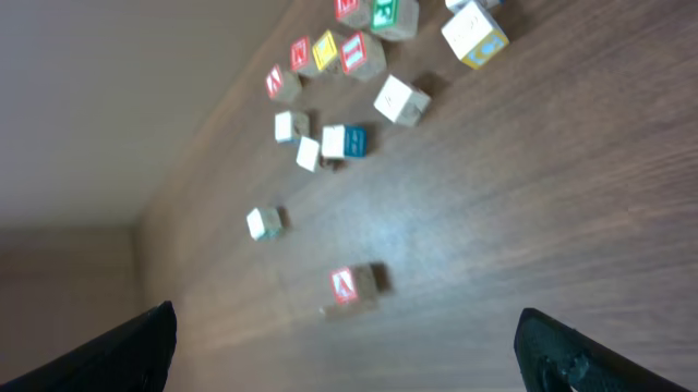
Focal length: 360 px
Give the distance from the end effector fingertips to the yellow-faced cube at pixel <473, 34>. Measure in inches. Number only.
9
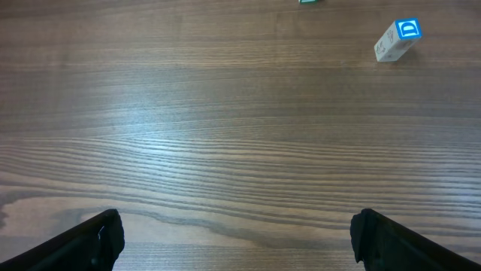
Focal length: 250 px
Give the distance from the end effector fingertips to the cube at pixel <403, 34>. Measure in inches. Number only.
14
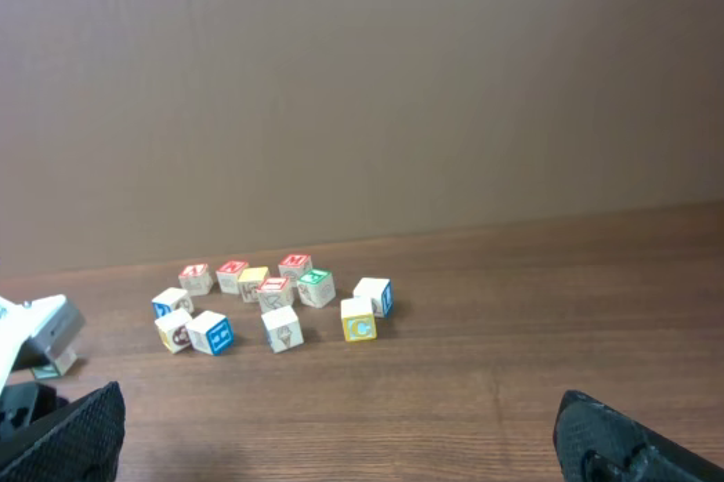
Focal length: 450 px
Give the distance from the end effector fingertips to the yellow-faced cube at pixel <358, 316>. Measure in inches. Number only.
13
